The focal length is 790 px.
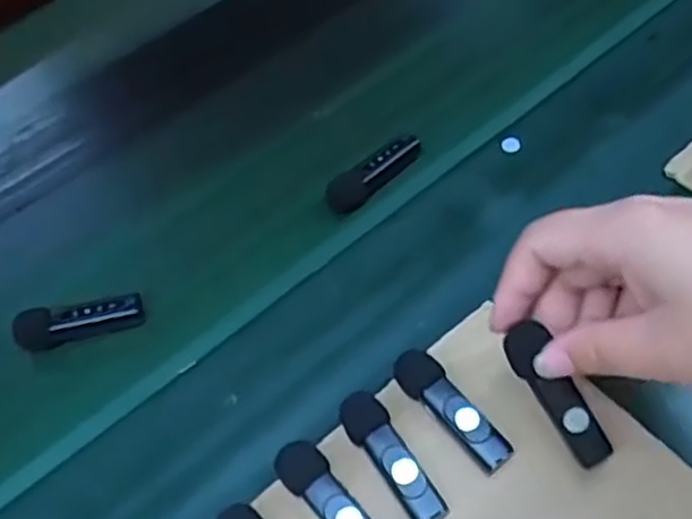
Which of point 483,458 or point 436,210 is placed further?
point 436,210

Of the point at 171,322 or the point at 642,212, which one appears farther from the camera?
the point at 171,322

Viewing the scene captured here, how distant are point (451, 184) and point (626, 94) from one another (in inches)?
4.82

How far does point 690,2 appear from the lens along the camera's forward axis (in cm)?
49.8

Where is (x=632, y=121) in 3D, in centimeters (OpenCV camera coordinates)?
(16.4, -7.9, 44.4)

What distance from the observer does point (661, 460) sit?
0.331 metres

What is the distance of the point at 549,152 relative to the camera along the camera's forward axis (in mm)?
433

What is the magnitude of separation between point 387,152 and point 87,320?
18.4cm

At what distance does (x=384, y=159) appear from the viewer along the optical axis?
44.0cm

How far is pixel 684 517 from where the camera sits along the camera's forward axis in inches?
12.69

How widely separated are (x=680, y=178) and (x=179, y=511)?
302mm

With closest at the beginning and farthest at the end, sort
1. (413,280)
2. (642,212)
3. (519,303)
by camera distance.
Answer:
(642,212), (519,303), (413,280)

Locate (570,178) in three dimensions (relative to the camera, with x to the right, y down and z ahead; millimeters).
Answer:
(121, -44, 421)

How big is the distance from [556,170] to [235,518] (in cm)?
24.4

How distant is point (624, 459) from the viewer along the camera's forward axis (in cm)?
33.4

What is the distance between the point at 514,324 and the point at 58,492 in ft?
0.701

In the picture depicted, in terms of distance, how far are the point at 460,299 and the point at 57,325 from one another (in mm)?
202

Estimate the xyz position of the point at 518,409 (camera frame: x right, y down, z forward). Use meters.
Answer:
(0.076, 0.066, 0.344)

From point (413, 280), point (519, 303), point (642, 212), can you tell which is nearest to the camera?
point (642, 212)

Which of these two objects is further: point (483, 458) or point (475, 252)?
point (475, 252)

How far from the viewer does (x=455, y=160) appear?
0.446 meters

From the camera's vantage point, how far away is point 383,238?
1.379ft

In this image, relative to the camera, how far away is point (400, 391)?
35.5 centimetres
